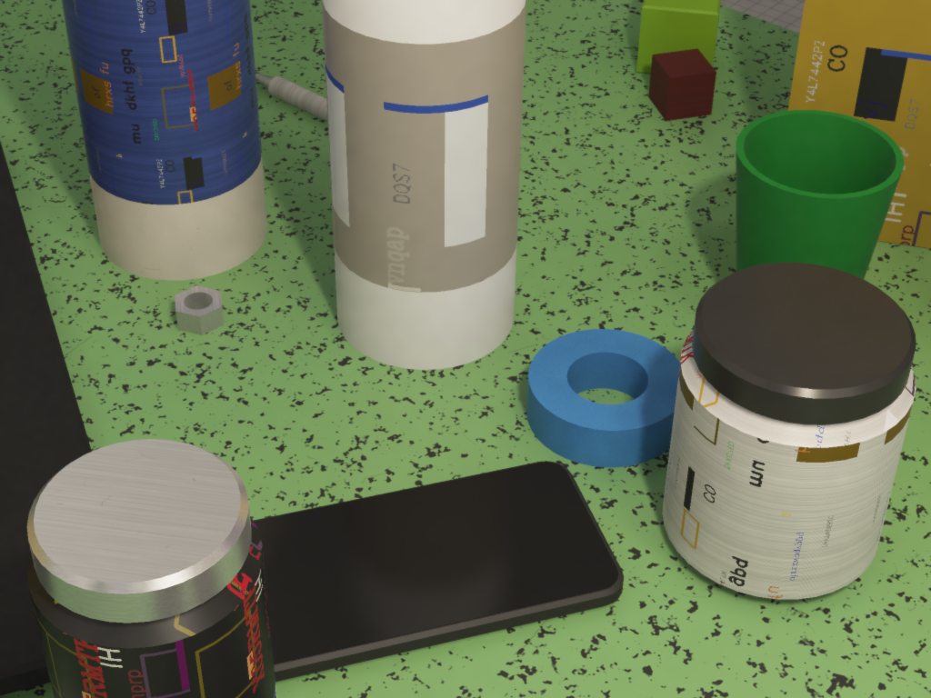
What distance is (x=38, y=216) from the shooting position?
755 mm

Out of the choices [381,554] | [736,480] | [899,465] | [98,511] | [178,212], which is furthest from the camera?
[178,212]

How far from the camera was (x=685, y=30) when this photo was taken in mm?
845

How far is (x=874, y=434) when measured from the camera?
0.527 m

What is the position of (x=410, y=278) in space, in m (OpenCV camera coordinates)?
(-0.022, -0.028, 0.643)

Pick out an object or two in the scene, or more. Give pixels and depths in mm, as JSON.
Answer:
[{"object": "jar", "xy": [788, 429], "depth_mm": 524}]

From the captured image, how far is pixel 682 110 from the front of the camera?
2.712 feet

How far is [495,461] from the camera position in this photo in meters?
0.629

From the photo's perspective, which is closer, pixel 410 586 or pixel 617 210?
pixel 410 586

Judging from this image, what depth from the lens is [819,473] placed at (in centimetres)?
53.0

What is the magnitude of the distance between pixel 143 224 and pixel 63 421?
0.365 feet

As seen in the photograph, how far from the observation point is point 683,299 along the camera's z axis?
0.711m

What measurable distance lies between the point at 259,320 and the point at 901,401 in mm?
283

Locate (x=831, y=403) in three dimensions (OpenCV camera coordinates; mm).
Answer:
(116, 17, 515)

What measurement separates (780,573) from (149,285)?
0.310 meters

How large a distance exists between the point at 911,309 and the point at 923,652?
19.6cm

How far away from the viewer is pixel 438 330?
0.659 m
